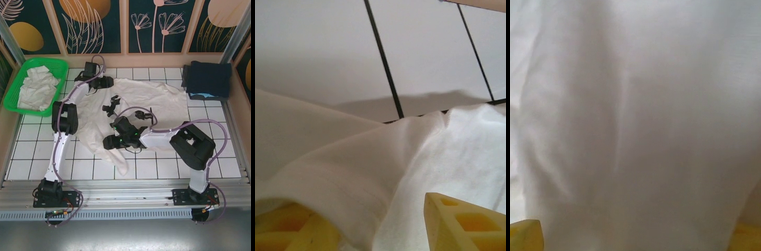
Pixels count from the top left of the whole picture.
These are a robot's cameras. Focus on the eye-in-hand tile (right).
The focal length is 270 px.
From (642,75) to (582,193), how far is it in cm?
5.4

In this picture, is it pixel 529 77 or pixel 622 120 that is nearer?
pixel 622 120

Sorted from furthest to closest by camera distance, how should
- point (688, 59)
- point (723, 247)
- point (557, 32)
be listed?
point (557, 32) → point (688, 59) → point (723, 247)

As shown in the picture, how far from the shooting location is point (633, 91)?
0.358 ft

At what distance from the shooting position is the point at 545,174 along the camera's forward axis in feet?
0.395

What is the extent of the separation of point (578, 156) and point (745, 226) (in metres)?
0.068

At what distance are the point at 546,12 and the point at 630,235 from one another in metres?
0.107

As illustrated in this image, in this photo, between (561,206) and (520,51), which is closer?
(561,206)

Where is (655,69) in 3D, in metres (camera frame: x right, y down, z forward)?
(0.008, -0.021, 0.106)

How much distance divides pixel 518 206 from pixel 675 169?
3.43 inches

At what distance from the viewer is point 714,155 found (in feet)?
0.305

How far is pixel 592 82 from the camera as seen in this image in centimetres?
11.6

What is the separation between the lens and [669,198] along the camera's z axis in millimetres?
95

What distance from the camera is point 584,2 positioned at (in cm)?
11.8

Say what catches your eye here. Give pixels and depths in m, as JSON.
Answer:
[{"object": "t-shirt", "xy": [641, 101], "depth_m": 0.107}]

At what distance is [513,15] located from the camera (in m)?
0.141

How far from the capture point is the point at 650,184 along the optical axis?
100 millimetres

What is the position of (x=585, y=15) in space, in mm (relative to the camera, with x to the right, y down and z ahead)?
(-22, -48, 118)
